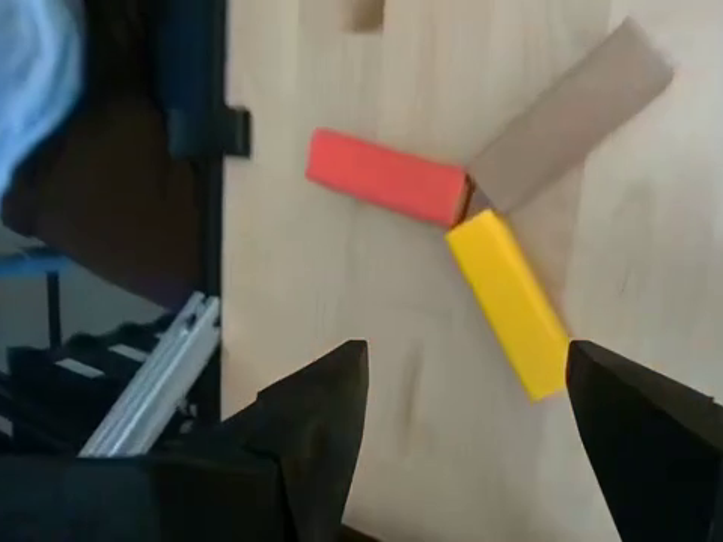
### If the image is revealed gradually from the bottom up, which of the tan block near (568, 113) or the yellow block near (508, 324) appears last?
The tan block

### Tracing a straight line with your finger from the red block near (387, 176) toward the tan block near (568, 113), do you move left or right?
Right

